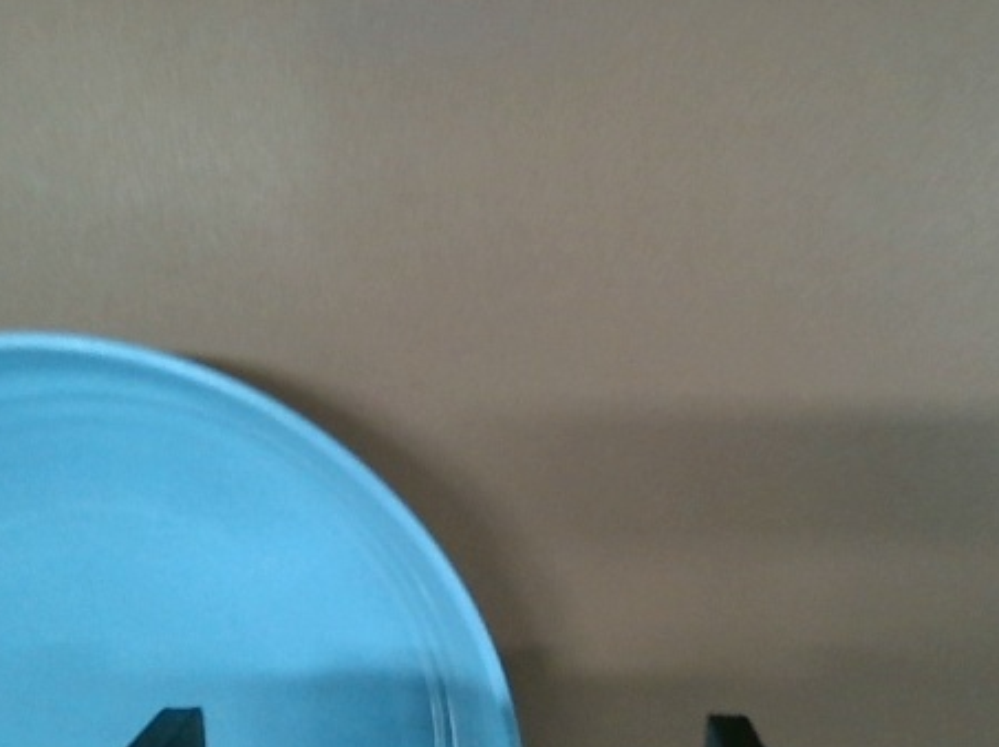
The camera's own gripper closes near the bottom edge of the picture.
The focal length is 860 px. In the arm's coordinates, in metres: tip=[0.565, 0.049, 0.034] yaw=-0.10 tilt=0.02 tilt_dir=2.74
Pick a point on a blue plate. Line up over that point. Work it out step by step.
Blue plate: at (76, 536)
Spot straight below the gripper: (472, 676)
Gap right in the image: about -0.093 m
Gap up in the image: about 0.031 m
Image right, in the arm's axes = (cos(yaw), sin(yaw)) = (cos(-0.10), sin(-0.10)) = (0.995, -0.100)
Image up, in the arm's axes = (-sin(yaw), cos(yaw)) = (0.100, 0.995)
Move = gap right * image right + gap up * image up = -0.093 * (0.995, -0.100) + 0.031 * (0.100, 0.995) = (-0.089, 0.040) m
New position = tip + move = (0.565, 0.049) + (-0.089, 0.040) = (0.476, 0.089) m
Length of the move = sqrt((-0.089)^2 + 0.040^2) = 0.098 m
Lined up before the move (within 0.02 m)? 0.098 >= 0.02, so no
